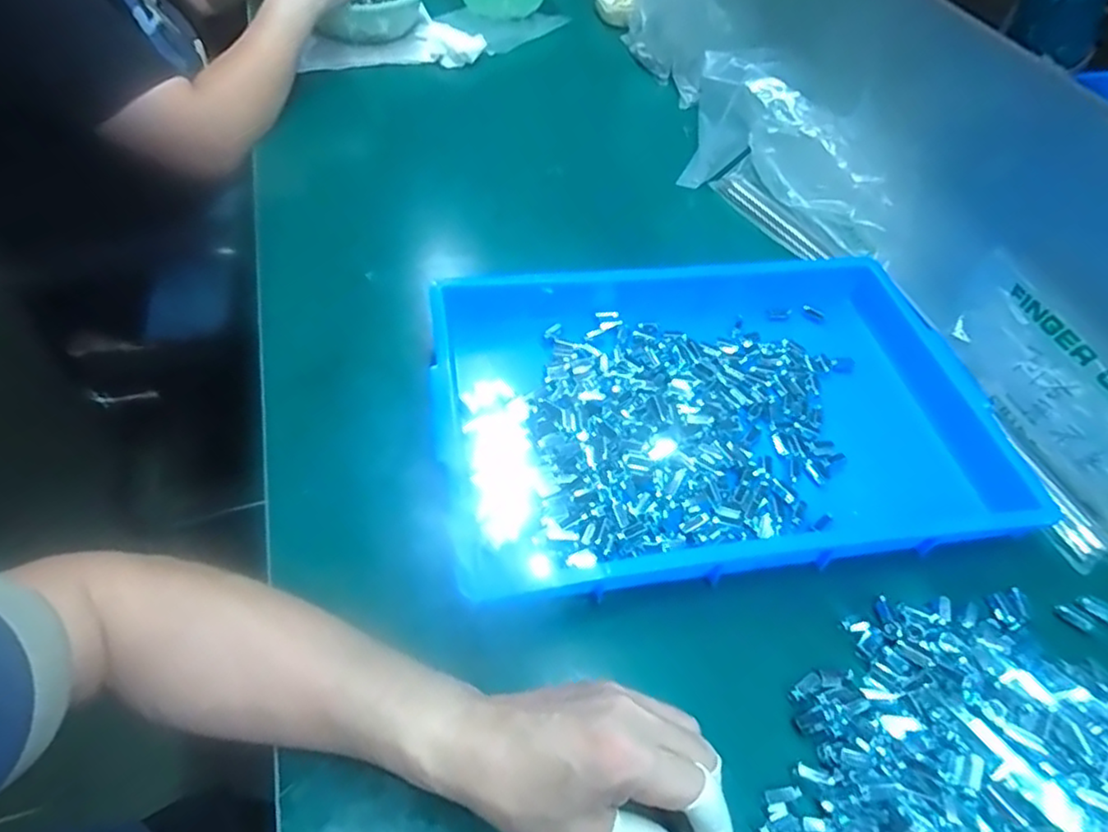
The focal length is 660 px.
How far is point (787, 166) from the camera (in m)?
0.650
